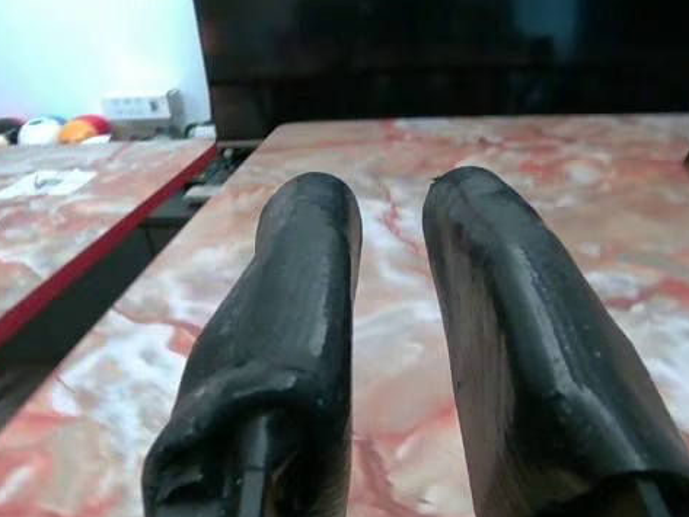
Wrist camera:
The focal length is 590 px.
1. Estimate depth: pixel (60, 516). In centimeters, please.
26.9cm
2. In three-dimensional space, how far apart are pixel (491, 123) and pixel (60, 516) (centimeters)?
70.0cm
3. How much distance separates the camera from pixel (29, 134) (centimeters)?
120.5cm
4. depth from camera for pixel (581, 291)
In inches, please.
2.7in
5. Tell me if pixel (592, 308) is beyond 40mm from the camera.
yes
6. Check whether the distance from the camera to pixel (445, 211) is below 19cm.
yes
